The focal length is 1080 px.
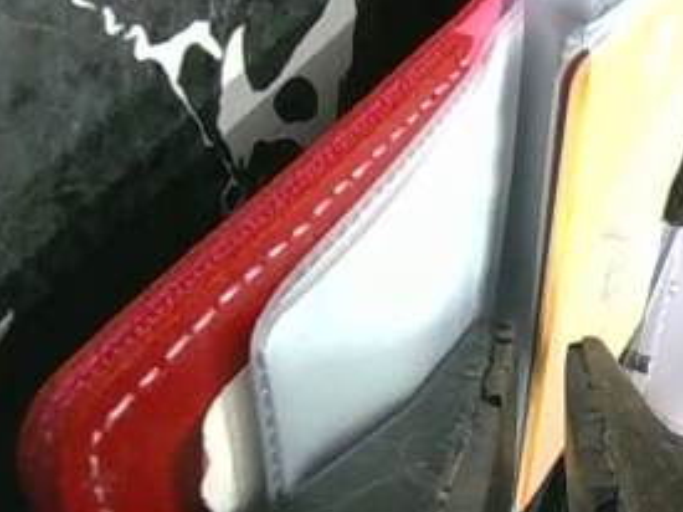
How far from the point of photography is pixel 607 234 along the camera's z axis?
15.3 cm

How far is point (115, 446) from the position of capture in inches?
2.92

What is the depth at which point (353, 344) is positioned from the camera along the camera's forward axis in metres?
0.10

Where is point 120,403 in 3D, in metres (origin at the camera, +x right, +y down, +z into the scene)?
(-0.014, 0.010, 0.074)

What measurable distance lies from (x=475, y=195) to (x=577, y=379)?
0.02 metres

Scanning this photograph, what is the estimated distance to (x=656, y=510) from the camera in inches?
3.22

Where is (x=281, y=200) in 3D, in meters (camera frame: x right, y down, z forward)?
(-0.004, -0.004, 0.088)

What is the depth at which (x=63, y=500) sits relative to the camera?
72 millimetres

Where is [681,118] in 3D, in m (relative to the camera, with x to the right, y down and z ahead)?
(0.056, -0.023, 0.170)

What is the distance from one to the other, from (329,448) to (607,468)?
1.00 inches

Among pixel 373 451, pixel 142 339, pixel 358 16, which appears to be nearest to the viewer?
pixel 142 339

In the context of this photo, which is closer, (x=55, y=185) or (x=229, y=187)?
(x=55, y=185)

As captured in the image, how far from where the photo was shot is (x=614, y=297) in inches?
6.75

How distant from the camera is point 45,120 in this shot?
0.08m

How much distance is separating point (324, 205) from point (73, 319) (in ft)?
0.07

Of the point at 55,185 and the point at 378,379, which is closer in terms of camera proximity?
the point at 55,185

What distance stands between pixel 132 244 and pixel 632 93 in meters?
0.07

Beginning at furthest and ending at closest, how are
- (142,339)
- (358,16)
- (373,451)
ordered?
(358,16), (373,451), (142,339)

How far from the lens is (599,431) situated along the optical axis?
102 mm

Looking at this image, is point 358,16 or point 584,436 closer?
point 584,436

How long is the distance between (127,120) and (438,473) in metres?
0.04

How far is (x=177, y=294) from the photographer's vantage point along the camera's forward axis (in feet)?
0.26

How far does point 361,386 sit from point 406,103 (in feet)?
0.09
